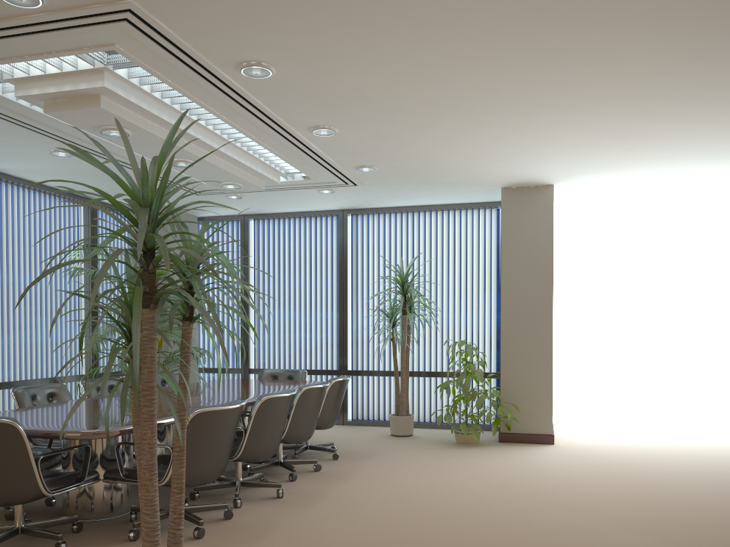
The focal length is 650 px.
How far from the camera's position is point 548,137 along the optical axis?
19.3 feet

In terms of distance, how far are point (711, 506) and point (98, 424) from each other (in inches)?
175

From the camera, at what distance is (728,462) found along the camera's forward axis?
637 cm

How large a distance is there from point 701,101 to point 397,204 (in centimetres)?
441

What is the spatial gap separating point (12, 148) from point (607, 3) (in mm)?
5281

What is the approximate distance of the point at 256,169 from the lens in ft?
21.8

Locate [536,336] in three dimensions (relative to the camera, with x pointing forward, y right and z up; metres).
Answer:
(7.60, 2.02, -0.74)

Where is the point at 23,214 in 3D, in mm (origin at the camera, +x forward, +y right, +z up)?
(7611, -3934, 672)

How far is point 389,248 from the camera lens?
9.21 metres

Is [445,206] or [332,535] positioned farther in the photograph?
[445,206]

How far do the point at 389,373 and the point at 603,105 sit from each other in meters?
4.90

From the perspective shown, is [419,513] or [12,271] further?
[12,271]

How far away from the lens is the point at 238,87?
467 centimetres

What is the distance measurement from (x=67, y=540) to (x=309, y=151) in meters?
3.90

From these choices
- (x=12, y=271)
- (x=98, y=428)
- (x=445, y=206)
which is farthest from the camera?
(x=445, y=206)

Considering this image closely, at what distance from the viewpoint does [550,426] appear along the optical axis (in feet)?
24.5

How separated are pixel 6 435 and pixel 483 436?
19.0 feet

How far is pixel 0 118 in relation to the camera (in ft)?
17.5

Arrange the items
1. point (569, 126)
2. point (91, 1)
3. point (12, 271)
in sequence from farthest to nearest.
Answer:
point (12, 271)
point (569, 126)
point (91, 1)

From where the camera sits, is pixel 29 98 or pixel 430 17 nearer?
pixel 430 17

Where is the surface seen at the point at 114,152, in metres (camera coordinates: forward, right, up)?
(6.37, -2.39, 1.14)

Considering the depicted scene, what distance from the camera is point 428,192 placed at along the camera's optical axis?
26.8 feet

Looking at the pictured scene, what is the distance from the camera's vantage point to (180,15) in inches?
145
